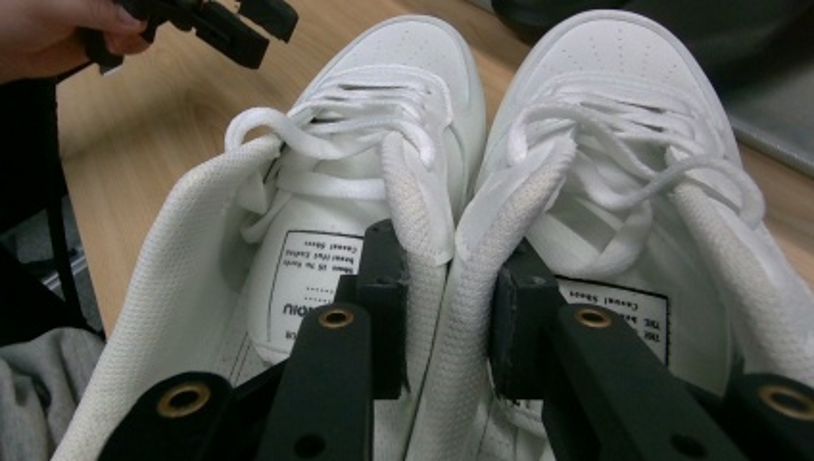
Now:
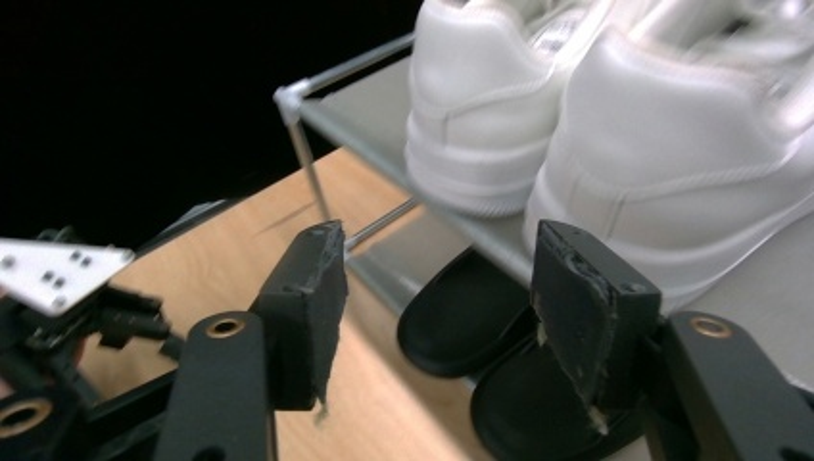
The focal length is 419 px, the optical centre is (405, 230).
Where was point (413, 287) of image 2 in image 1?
out of view
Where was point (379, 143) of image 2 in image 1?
out of view
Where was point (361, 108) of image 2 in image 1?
out of view
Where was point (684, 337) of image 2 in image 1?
on the gripper
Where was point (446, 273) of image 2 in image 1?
out of view
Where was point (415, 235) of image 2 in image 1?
out of view
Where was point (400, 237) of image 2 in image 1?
out of view
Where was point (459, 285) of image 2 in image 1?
out of view
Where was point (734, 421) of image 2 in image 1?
on the gripper
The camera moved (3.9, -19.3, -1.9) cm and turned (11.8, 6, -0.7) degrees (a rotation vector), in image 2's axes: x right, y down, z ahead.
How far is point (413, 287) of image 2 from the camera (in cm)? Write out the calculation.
Same point in image 1: out of view, so can't triangulate
Estimated depth ≈ 42.3 cm
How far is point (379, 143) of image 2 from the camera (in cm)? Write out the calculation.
Same point in image 1: out of view, so can't triangulate
Estimated depth ≈ 27.9 cm
